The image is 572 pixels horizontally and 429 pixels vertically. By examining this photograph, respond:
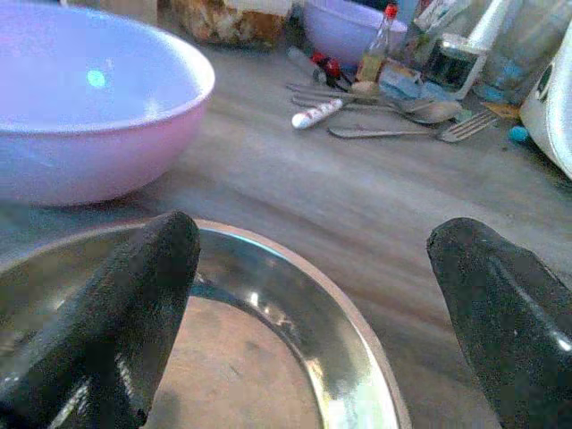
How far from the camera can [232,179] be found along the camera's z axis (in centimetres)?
22.7

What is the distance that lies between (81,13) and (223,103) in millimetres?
123

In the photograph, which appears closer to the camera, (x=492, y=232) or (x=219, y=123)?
(x=492, y=232)

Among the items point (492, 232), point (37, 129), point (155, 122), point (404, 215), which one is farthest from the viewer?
point (404, 215)

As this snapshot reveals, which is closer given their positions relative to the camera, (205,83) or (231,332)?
(231,332)

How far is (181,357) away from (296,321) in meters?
0.044

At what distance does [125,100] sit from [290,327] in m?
0.168

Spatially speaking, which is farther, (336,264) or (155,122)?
(336,264)

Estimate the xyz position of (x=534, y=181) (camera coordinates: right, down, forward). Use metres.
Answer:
(0.238, -0.027, 0.343)

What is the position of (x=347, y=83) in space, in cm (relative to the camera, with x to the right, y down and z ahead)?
(7.1, -14.8, 41.8)

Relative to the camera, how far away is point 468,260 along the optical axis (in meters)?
0.081

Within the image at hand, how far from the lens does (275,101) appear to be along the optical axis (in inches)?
13.24

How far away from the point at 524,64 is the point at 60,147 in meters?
0.583

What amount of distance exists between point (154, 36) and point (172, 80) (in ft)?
0.103

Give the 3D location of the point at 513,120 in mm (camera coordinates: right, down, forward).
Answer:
(301, -119, 473)

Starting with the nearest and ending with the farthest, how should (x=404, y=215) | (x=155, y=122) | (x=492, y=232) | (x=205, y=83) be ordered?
(x=492, y=232) → (x=155, y=122) → (x=205, y=83) → (x=404, y=215)

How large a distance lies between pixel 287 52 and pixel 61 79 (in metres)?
0.307

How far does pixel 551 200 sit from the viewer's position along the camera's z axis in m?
0.322

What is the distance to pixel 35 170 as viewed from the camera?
0.124 metres

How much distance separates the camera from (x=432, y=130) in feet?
1.224

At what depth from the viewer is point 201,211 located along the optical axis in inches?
7.74

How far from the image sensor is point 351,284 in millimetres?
183

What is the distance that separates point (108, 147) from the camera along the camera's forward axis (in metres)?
0.128
